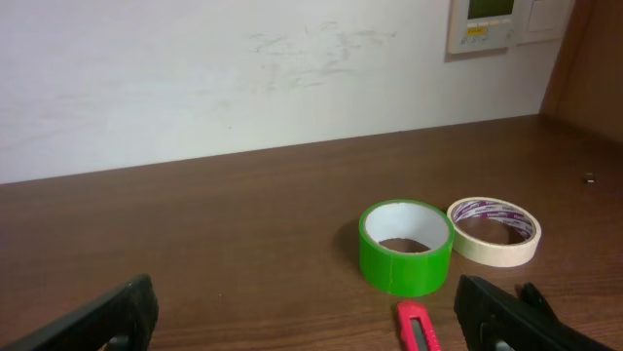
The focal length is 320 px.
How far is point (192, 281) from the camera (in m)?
0.34
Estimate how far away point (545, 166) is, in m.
0.47
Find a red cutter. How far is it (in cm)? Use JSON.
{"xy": [419, 335], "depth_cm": 25.3}
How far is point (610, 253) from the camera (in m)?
0.32
